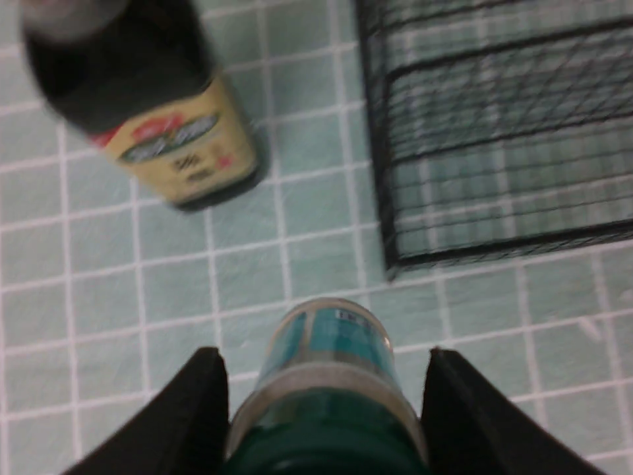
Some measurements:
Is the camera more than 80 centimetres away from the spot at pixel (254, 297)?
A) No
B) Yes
A)

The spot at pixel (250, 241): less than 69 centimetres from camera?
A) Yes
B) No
A)

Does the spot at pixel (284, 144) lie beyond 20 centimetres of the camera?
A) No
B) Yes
B)

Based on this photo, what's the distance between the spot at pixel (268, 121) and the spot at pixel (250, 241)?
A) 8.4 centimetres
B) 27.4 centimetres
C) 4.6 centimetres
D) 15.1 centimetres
A)

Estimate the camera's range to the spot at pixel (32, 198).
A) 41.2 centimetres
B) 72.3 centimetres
A)

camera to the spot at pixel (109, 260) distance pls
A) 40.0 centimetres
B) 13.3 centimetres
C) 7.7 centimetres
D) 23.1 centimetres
A)

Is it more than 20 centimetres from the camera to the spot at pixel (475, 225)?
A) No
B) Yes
B)

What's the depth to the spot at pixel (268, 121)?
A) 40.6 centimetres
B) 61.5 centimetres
A)

